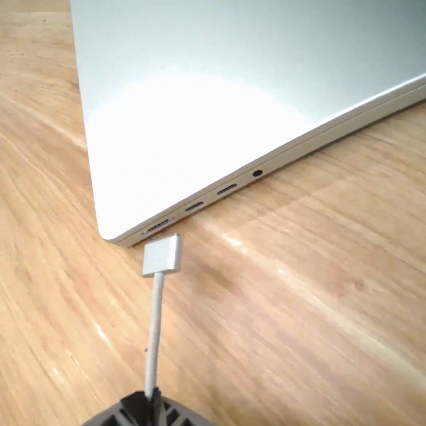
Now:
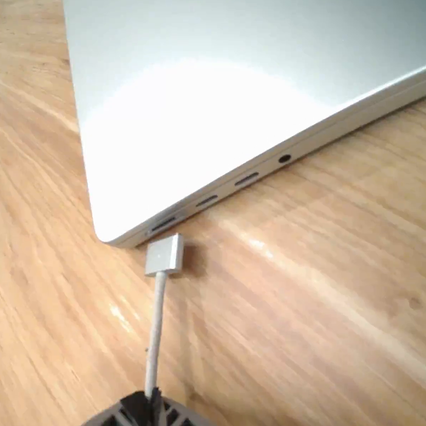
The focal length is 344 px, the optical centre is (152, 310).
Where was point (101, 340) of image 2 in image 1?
[99, 327]
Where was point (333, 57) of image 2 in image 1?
[297, 92]
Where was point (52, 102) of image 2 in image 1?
[60, 120]
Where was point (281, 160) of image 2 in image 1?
[255, 174]
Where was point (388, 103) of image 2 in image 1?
[340, 129]
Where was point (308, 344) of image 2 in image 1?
[274, 322]
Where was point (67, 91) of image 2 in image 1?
[74, 111]
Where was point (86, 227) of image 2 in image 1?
[88, 230]
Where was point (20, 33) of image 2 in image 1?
[30, 55]
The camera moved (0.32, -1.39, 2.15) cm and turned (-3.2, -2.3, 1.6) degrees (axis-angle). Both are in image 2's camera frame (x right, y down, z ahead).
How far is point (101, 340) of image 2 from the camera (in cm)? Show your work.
Same point in image 1: (99, 327)
Lens distortion: small
With the camera's turn undone = (99, 327) rotated by (3.2, 2.3, -1.6) degrees = (113, 309)
Parallax in y = 309 - 340 = -31 px
Pixels from centre = 309 - 310 = -1 px
Depth = (focal length × move down - pixels from centre × move ahead) / parallax = (344 × (-1.39) - (-1) × 2.15) / (-31) = (-478.16 - (-2.15)) / (-31) = -476.01 / (-31) = 15.4 cm
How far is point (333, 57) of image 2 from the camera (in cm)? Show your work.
Same point in image 1: (297, 92)
Lens distortion: too large to triangulate
Depth by eye ≈ 8.3 cm
